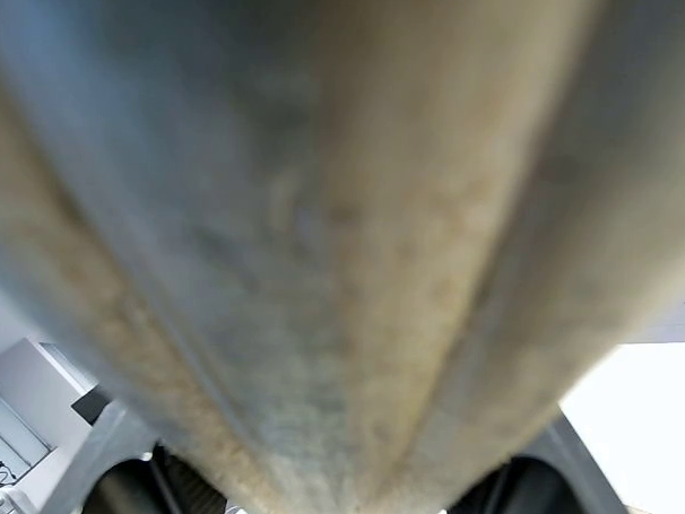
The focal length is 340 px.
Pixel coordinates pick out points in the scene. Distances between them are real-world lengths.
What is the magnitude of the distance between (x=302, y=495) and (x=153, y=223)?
5.5 cm

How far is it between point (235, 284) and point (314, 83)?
2.7 centimetres

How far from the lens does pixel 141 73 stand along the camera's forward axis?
1.68 inches

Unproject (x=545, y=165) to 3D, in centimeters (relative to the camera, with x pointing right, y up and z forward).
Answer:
(2.5, 1.1, 4.4)

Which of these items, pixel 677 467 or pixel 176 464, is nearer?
pixel 176 464

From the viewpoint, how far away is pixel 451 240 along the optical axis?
0.045m

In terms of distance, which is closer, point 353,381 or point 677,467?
point 353,381

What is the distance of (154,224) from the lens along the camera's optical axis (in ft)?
0.148

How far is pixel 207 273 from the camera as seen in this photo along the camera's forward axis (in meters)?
0.046

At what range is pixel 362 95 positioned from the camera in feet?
0.137

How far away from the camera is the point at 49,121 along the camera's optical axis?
0.045 meters

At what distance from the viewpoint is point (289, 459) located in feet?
0.191

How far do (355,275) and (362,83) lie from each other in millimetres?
23

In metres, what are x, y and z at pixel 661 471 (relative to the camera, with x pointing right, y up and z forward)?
(0.271, -0.182, 0.279)

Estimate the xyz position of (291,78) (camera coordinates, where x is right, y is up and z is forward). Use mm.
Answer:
(-6, 21, 42)

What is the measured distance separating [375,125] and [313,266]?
19 millimetres

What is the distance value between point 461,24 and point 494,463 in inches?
2.45

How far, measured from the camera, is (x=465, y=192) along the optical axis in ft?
0.147

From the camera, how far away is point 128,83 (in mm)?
43

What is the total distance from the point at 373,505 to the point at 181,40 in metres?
0.079
